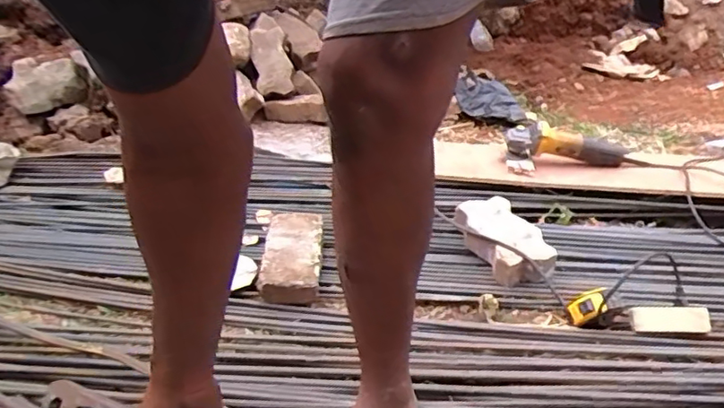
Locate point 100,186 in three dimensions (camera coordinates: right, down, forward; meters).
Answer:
(-0.656, -0.043, 1.456)

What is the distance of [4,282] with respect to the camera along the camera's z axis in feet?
3.705

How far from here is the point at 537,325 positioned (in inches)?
42.11

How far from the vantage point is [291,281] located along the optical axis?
41.36 inches

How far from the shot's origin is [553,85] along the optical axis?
2380mm

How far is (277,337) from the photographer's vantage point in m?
1.025

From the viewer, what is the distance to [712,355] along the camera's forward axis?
1.000 metres

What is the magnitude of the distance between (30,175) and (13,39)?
0.633 metres

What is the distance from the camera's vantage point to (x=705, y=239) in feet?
4.101

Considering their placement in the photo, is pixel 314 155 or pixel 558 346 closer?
pixel 558 346

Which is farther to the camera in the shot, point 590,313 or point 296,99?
point 296,99

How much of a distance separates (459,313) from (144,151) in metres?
0.801

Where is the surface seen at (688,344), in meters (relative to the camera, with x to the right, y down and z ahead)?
(0.569, 0.245, 1.029)

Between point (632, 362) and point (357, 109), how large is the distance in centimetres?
77.7

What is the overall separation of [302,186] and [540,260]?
605mm

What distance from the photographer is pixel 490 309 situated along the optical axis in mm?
1081

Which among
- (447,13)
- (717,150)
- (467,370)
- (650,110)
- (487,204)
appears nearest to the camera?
(447,13)

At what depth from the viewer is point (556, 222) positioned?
1327mm

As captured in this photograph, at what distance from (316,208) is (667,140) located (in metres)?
1.265

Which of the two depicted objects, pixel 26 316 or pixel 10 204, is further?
pixel 10 204

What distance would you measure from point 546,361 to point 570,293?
172 mm

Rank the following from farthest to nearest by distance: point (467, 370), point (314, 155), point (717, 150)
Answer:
1. point (717, 150)
2. point (314, 155)
3. point (467, 370)

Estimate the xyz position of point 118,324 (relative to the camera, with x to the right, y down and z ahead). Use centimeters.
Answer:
(-43.6, 21.5, 104.2)
